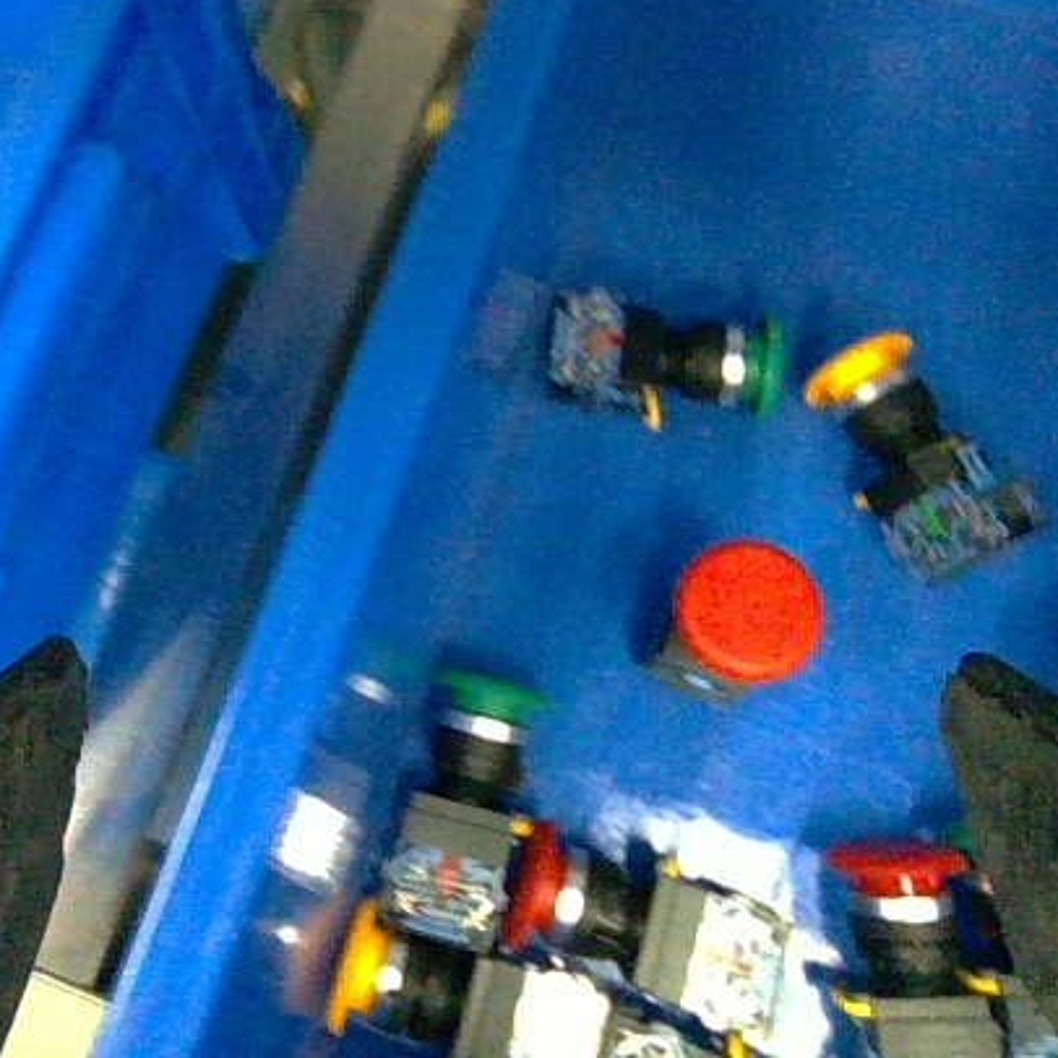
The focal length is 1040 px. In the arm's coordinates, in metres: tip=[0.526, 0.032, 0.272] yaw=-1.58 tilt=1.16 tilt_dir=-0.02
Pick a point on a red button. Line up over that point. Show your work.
Red button: at (741, 608)
Where the gripper would land: (405, 1011)
Error right in the picture: about 0.080 m
Error up in the picture: about 0.080 m
Picture right, in the arm's axes = (cos(yaw), sin(yaw)) = (cos(-1.58), sin(-1.58)) = (-0.009, -1.000)
Picture up, in the arm's axes = (-sin(yaw), cos(yaw)) = (1.000, -0.009)
Move = error right * picture right + error up * picture up = 0.080 * (-0.009, -1.000) + 0.080 * (1.000, -0.009) = (0.079, -0.081) m
Goal = tip + move = (0.526, 0.032) + (0.079, -0.081) = (0.605, -0.049) m
Distance to move = sqrt(0.079^2 + (-0.081)^2) = 0.113 m
Lined up already (within 0.02 m)? 0.113 >= 0.02, so no
